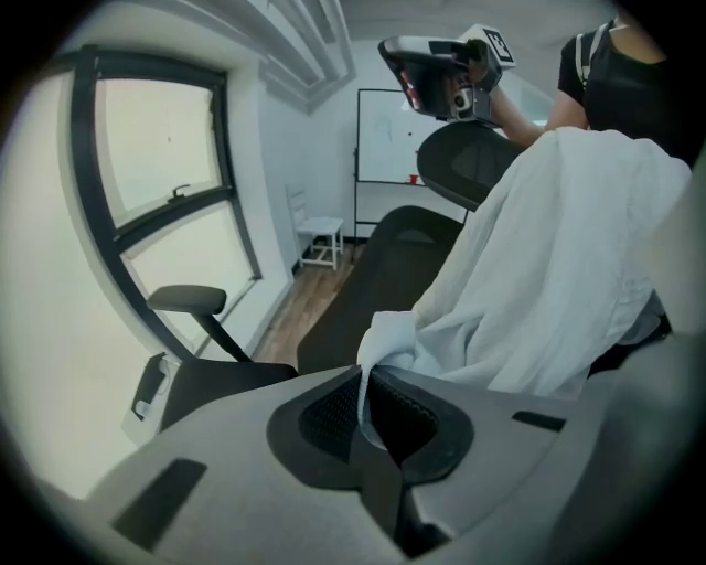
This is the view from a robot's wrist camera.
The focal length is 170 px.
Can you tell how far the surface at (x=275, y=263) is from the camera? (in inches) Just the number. 51
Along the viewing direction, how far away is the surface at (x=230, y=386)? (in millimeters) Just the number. 374
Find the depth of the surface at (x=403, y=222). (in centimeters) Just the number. 28
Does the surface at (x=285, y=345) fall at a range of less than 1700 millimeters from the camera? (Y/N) Y
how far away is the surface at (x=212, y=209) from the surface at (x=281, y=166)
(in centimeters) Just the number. 62
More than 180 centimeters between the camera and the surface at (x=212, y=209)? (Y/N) N
